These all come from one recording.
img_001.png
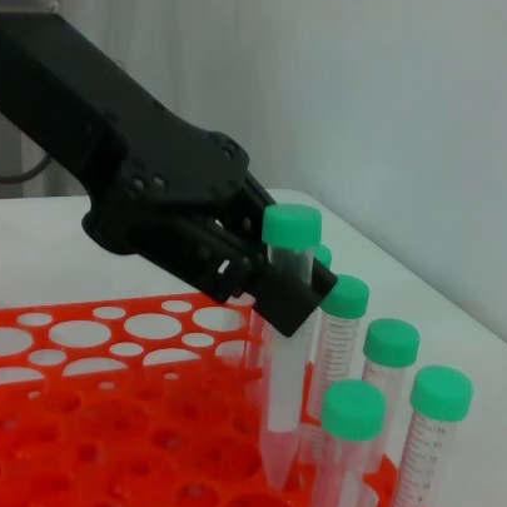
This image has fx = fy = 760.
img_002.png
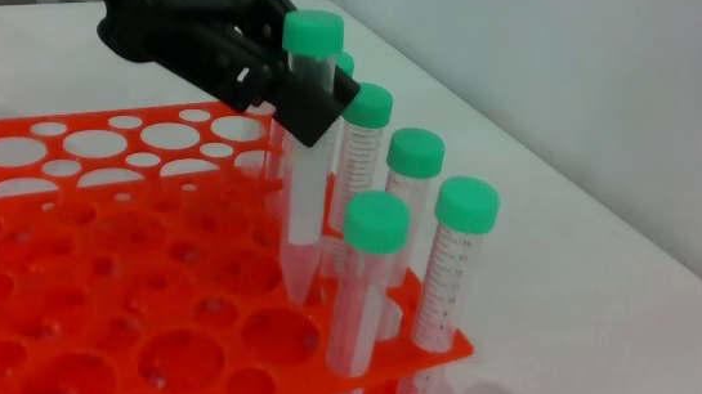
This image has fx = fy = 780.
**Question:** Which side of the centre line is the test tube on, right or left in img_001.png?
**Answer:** right

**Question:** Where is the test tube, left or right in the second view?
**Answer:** right

